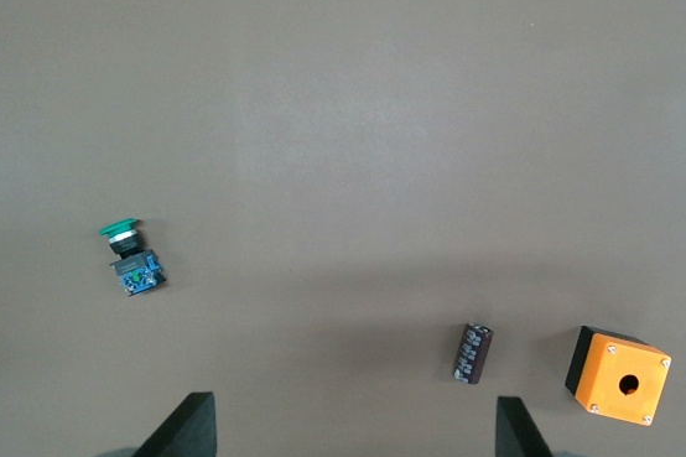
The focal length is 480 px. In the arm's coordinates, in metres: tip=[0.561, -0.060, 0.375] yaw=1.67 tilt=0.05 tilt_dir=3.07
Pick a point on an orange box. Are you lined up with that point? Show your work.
Orange box: pixel (618, 373)
Going straight down, the gripper lands at: (376, 265)
Error right in the picture: about 0.249 m
Error up in the picture: about -0.110 m
Picture right, in the arm's axes = (cos(yaw), sin(yaw)) = (cos(1.67), sin(1.67)) = (-0.099, 0.995)
Picture up, in the arm's axes = (-sin(yaw), cos(yaw)) = (-0.995, -0.099)
Move = error right * picture right + error up * picture up = 0.249 * (-0.099, 0.995) + (-0.110) * (-0.995, -0.099) = (0.085, 0.259) m
Target = tip + move = (0.561, -0.060) + (0.085, 0.259) = (0.646, 0.199) m
Length of the move = sqrt(0.085^2 + 0.259^2) = 0.273 m
Lined up (within 0.02 m)? 0.273 >= 0.02, so no
